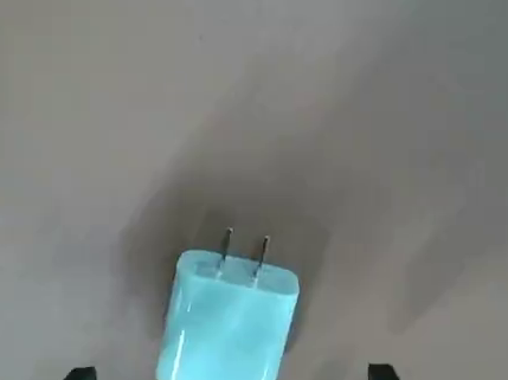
### The charger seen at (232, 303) sideways from the fingers: how far? In meters, please.
0.001 meters to the left.

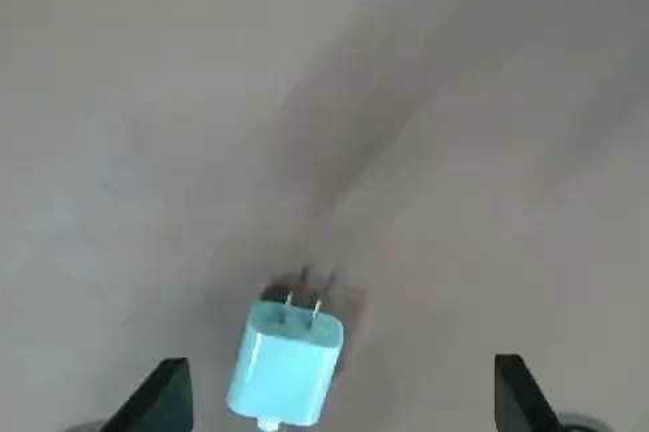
### The charger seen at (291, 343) sideways from the fingers: how far? In meters, please.
0.027 meters to the left.

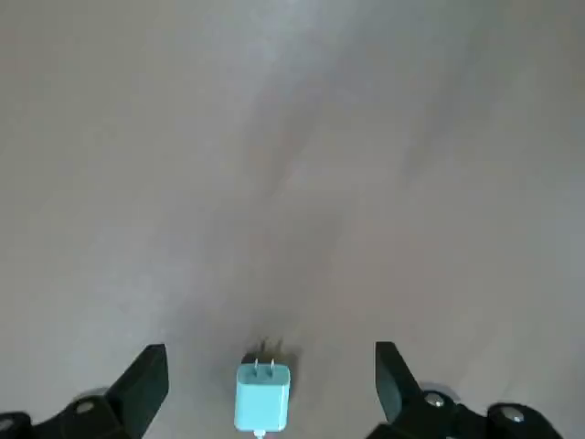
### The charger sideways from the fingers: how far? In meters, please.
0.016 meters to the left.

